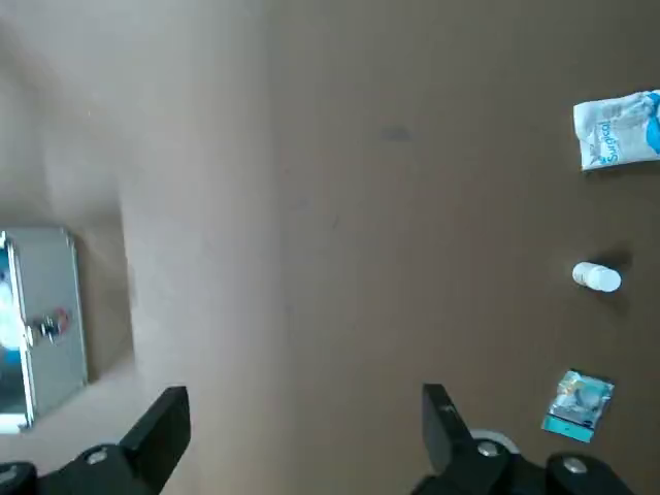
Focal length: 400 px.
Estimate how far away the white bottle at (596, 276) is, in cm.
52.3
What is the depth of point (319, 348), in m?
0.598
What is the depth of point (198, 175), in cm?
57.3
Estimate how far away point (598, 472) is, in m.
0.087
